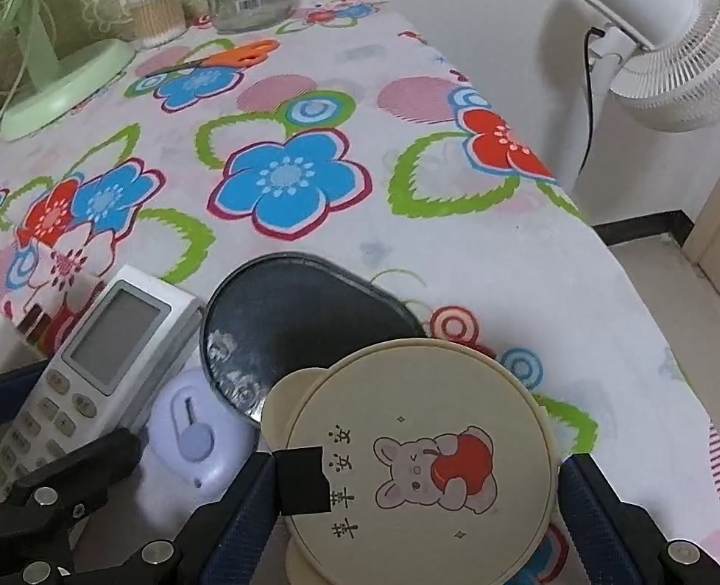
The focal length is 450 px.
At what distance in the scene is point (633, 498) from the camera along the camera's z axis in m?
0.112

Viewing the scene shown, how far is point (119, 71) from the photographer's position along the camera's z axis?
37.8cm

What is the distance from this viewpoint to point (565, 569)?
0.103 metres

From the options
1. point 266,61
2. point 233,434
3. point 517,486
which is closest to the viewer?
point 517,486

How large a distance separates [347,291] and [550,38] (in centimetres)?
66.1

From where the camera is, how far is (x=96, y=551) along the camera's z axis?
12.0cm

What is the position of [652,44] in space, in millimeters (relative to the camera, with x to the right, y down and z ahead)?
(344, -325, 415)

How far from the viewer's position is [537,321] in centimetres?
15.5

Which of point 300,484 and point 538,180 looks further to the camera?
point 538,180

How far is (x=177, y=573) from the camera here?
67 mm

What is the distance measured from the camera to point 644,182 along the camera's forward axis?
89.7 centimetres

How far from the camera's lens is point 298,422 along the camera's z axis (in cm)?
11.6

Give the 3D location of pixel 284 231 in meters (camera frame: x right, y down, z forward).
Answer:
(-0.033, -0.027, 0.195)

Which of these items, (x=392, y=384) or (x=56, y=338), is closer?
(x=392, y=384)

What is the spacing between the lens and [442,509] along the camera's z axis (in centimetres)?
10.0

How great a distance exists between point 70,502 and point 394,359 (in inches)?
4.08

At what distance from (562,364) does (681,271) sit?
3.931 feet

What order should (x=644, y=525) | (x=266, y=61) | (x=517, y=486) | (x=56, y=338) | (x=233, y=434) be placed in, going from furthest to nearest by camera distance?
1. (x=266, y=61)
2. (x=56, y=338)
3. (x=233, y=434)
4. (x=517, y=486)
5. (x=644, y=525)

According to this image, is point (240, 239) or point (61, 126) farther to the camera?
point (61, 126)

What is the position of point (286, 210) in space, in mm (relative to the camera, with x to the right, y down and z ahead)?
(-34, -38, 204)

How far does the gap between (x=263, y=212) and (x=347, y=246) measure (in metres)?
0.047

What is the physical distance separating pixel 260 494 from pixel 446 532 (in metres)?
0.046

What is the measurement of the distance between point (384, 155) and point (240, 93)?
136 mm
